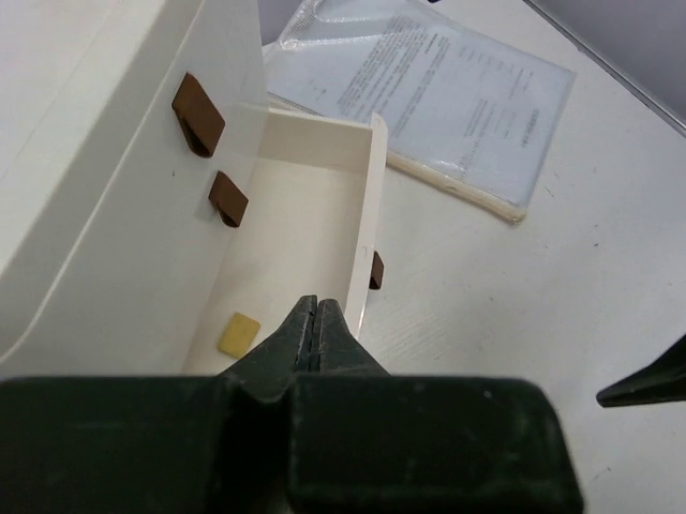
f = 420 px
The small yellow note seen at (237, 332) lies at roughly 0.34 m from the camera.
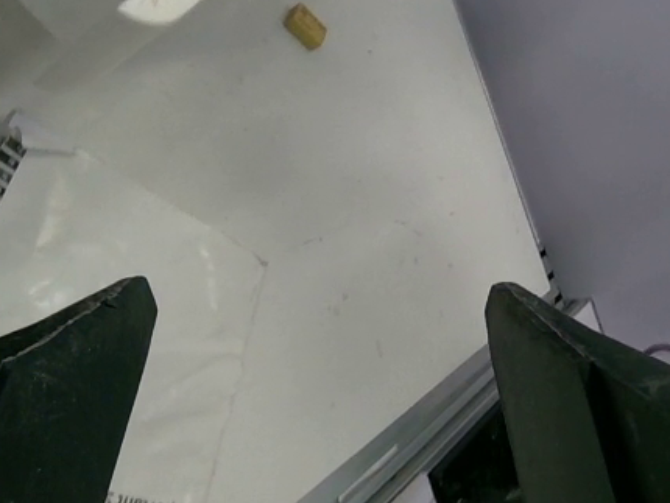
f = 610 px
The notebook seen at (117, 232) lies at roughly 0.33 m from the camera.
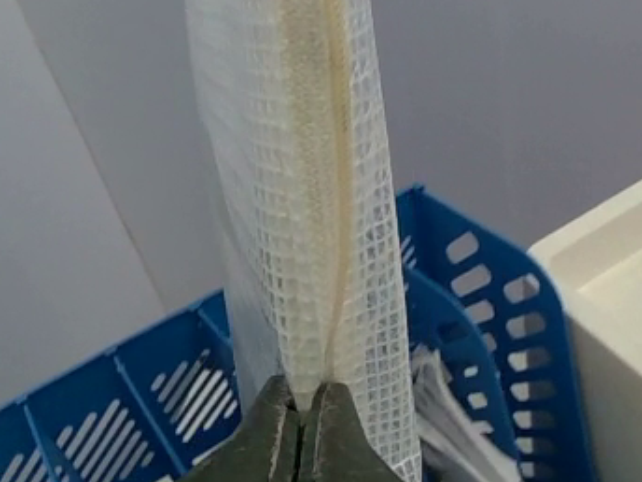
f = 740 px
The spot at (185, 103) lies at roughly 0.65 m from the camera.
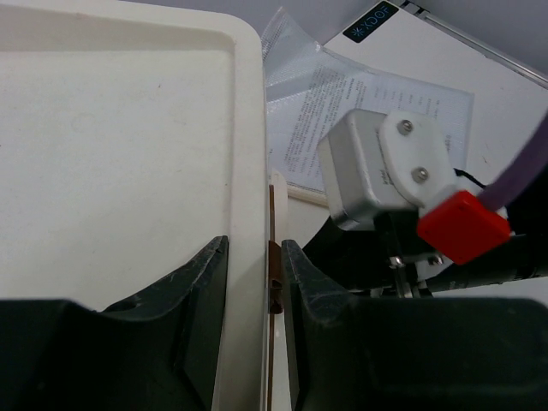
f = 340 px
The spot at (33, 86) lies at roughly 0.17 m from the camera.
